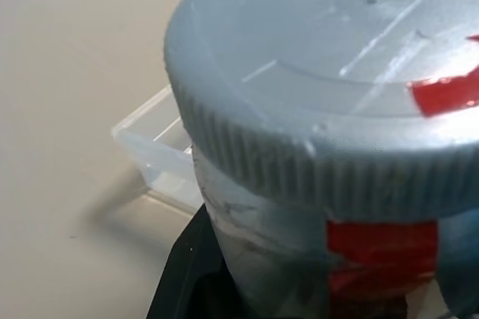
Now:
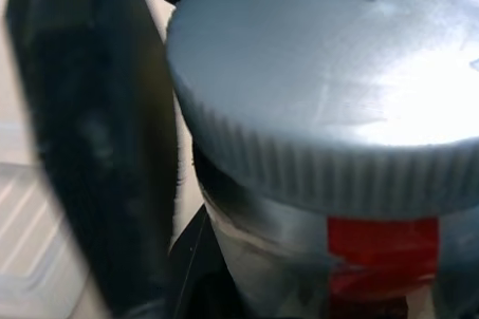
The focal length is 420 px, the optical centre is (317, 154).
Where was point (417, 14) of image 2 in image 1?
moved
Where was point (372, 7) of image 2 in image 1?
moved
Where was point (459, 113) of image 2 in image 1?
moved
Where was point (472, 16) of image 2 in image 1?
moved
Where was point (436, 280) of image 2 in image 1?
on the gripper
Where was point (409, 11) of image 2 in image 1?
moved
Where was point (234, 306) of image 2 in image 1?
on the gripper
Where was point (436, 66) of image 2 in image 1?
moved
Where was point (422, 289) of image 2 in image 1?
on the gripper
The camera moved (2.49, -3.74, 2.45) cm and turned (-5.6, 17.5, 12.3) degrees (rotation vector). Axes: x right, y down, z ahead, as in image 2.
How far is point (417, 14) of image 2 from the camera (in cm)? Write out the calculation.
Same point in image 1: it moved, so can't triangulate
Estimated depth ≈ 6.6 cm
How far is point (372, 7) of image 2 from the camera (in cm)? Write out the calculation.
Same point in image 1: it moved, so can't triangulate
Estimated depth ≈ 6.8 cm
